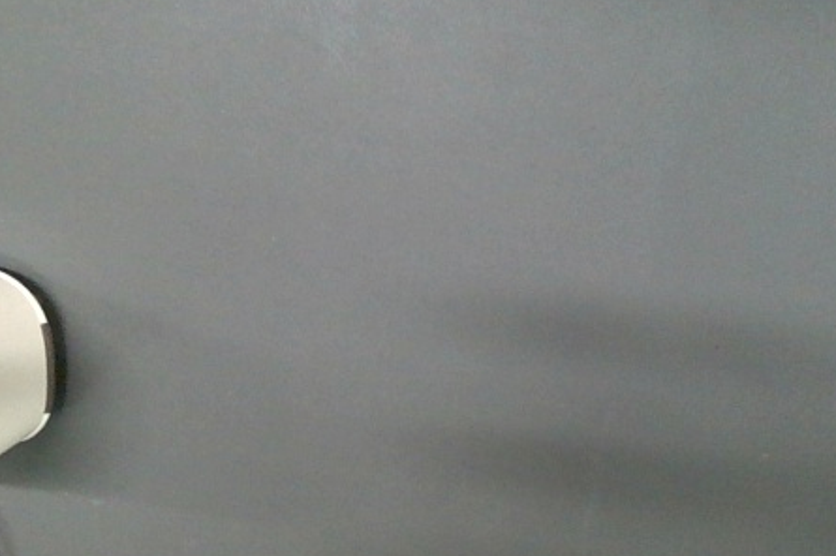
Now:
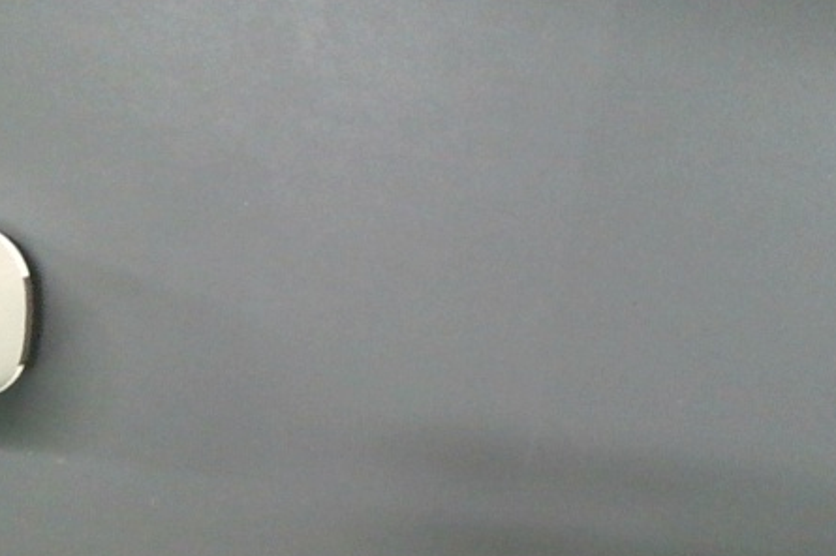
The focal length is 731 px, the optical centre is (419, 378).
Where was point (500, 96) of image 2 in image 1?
[563, 111]
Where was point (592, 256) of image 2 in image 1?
[669, 295]
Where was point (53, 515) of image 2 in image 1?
[92, 554]
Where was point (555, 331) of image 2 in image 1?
[622, 378]
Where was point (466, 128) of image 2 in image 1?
[523, 150]
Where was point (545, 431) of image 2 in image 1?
[609, 483]
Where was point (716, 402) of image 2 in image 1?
[808, 457]
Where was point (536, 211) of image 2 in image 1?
[603, 244]
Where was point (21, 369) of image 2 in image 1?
[48, 415]
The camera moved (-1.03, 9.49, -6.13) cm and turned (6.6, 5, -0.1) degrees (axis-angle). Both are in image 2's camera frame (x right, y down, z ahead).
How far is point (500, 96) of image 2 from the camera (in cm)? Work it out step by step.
Same point in image 1: (563, 111)
Lens distortion: small
Without the rotation = (563, 111) rotated by (-6.6, -5, 0.1) degrees = (494, 206)
Shift in y = 206 - 96 = 110 px
Pixels from centre = 206 - 378 = -172 px
Depth = (focal length * move down - pixels from centre * move ahead) / shift = (731 * 9.49 - (-172) * (-6.13)) / 110 = (6937.19 - 1054.36) / 110 = 5882.83 / 110 = 53.5 cm
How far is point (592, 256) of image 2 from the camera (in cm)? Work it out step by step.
Same point in image 1: (669, 295)
Lens distortion: small
Without the rotation = (669, 295) rotated by (-6.6, -5, 0.1) degrees = (598, 381)
Shift in y = 381 - 256 = 125 px
Pixels from centre = 381 - 378 = 3 px
Depth = (focal length * move down - pixels from centre * move ahead) / shift = (731 * 9.49 - 3 * (-6.13)) / 125 = (6937.19 - (-18.39)) / 125 = 6955.58 / 125 = 55.6 cm
